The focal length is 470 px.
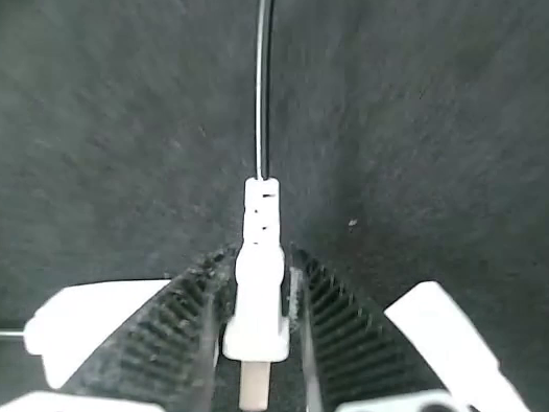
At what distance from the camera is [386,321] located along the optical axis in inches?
3.95

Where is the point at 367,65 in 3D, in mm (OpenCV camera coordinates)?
(26, -39, 130)

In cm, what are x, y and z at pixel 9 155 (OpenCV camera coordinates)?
(-7.9, -1.5, 14.4)

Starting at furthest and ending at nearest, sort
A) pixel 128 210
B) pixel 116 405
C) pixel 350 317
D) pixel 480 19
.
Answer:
1. pixel 128 210
2. pixel 480 19
3. pixel 350 317
4. pixel 116 405

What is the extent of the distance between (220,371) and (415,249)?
0.245 feet

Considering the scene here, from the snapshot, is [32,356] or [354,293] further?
[32,356]

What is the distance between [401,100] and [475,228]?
0.146 ft

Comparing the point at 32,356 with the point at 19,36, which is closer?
the point at 19,36

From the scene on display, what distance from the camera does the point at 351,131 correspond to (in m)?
0.135

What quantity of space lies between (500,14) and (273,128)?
0.068m

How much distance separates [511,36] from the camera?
12.6 centimetres

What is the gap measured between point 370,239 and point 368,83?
46 mm

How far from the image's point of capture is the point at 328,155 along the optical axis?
13.8 centimetres

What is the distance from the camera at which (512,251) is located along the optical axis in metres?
0.142

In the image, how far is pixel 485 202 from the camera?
13.9 centimetres

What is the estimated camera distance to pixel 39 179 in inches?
5.72

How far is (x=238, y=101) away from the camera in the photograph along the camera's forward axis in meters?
0.135

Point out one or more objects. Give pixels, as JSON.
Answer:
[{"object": "slim white two-prong plug", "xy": [257, 211]}]
